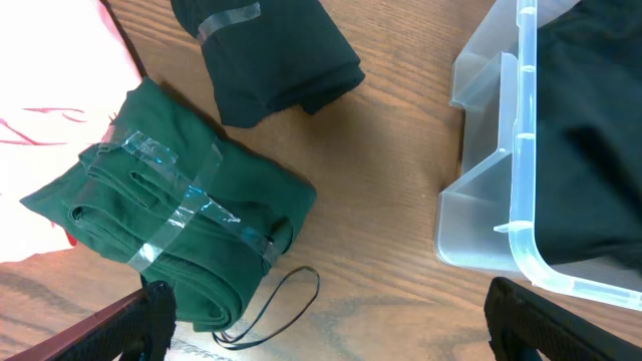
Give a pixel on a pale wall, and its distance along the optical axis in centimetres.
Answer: can't see any pale wall
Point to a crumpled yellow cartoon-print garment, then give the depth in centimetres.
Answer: crumpled yellow cartoon-print garment not visible
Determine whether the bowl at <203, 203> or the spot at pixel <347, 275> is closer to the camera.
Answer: not in this picture
